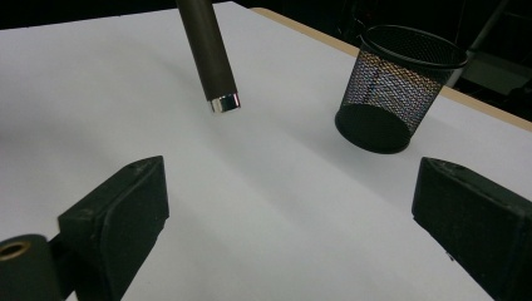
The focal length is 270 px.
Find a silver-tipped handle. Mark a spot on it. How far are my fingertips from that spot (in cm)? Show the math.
Where the fingertips would meet: pixel (287, 165), depth ≈ 11.2 cm
Silver-tipped handle: pixel (210, 57), depth ≈ 14.5 cm
Forward = object depth − fingertip depth = 14.5 − 11.2 = 3.3 cm
Right of the fingertips ≈ -3.8 cm
Down from the fingertips ≈ -5.6 cm
Distance = √(forward² + right² + down²) = √(3.3² + (-3.8)² + (-5.6)²) = 7.5 cm
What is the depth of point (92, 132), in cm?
24.9
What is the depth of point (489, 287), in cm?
6.5
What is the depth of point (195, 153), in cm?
24.5
